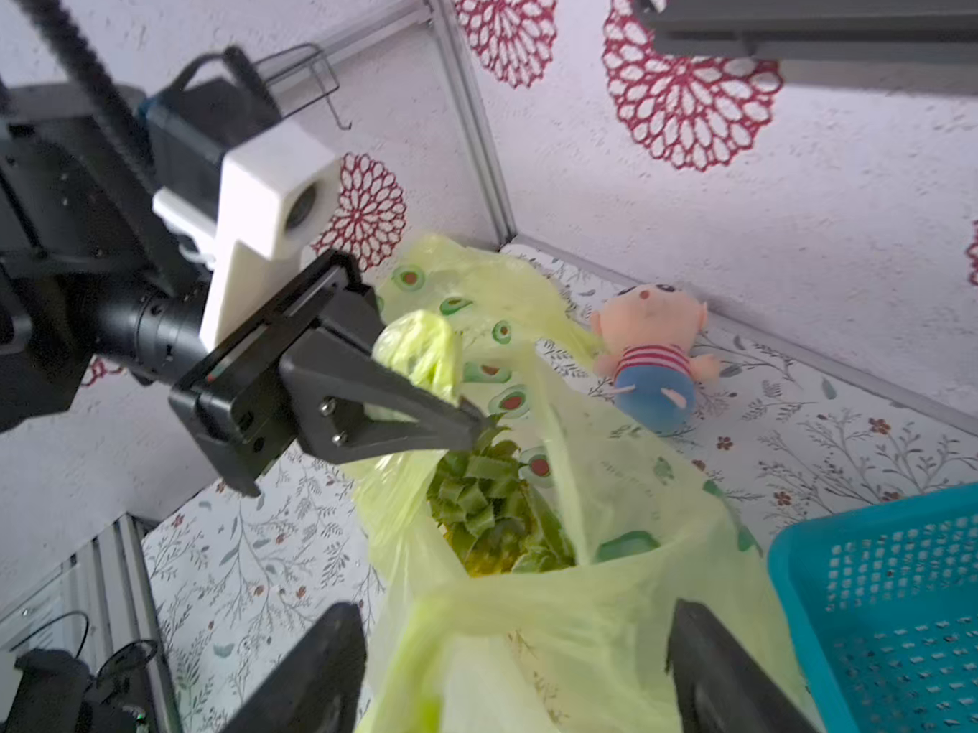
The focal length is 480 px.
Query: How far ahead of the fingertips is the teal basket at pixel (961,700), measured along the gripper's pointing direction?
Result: Still 14.5 centimeters.
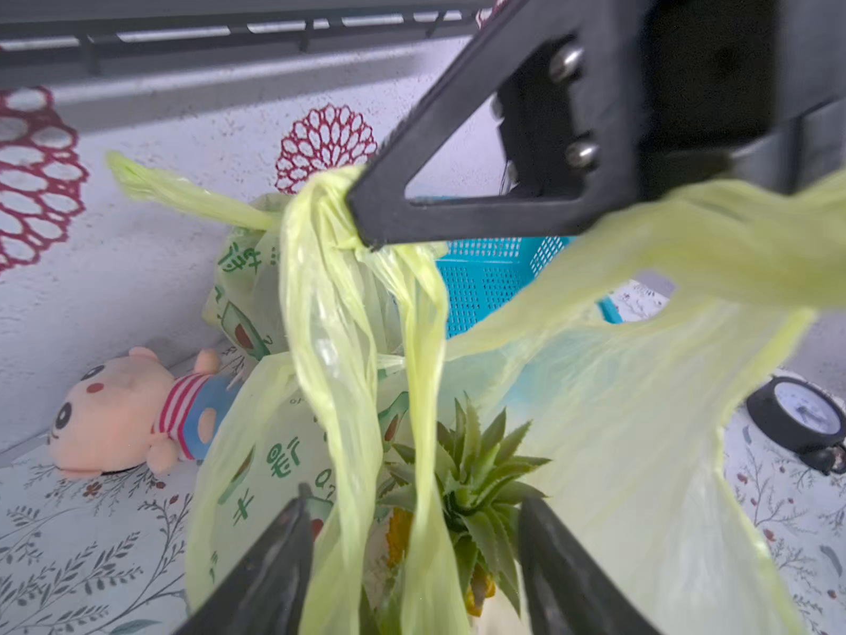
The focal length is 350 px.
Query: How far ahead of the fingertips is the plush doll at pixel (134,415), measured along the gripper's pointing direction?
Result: Still 19.9 centimeters.
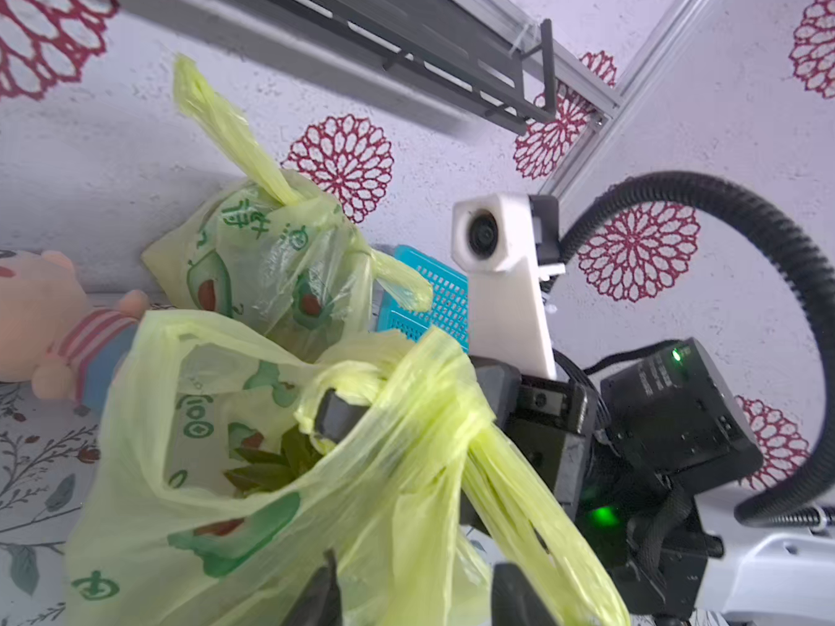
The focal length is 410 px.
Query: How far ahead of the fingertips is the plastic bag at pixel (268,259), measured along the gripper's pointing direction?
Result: Still 25.9 centimeters.
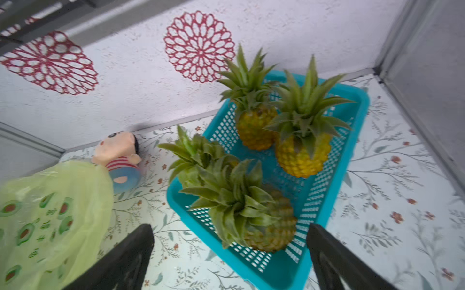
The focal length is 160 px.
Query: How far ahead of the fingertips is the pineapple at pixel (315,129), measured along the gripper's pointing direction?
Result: Still 14.1 centimeters.
